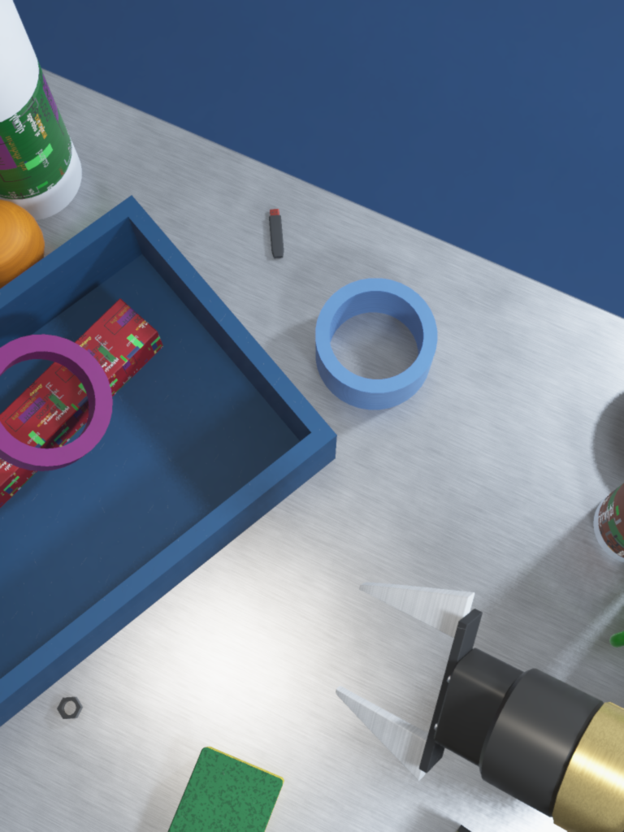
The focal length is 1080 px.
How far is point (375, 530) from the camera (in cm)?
86.9
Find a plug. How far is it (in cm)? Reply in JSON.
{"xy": [276, 233], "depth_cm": 93.5}
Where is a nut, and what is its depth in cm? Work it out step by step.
Position in the image: (62, 704)
Endpoints: (57, 708), (82, 707)
Size in the image = √((82 - 57)² + (708 - 707)²) = 25 px
Actual size ≈ 1.9 cm
Depth = focal length · actual size / size in the image = 1080 · 1.9 / 25 = 82.1 cm
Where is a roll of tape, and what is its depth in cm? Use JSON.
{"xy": [91, 385], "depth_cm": 83.7}
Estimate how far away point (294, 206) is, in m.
0.949
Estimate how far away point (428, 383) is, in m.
0.904
